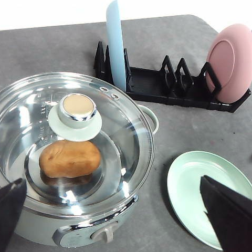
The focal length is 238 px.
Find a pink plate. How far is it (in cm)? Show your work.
Position in the image: (229, 60)
Endpoints: (225, 28), (242, 95)
Span in pixels = √((242 - 225)² + (95 - 28)²) = 69 px
Actual span ≈ 17.6 cm
Depth = focal length × actual span / span in pixels = 238 × 17.6 / 69 = 60.7 cm
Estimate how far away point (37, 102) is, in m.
0.39
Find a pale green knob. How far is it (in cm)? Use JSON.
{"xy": [77, 107], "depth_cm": 29.7}
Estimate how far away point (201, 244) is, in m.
0.43
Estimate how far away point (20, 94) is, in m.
0.37
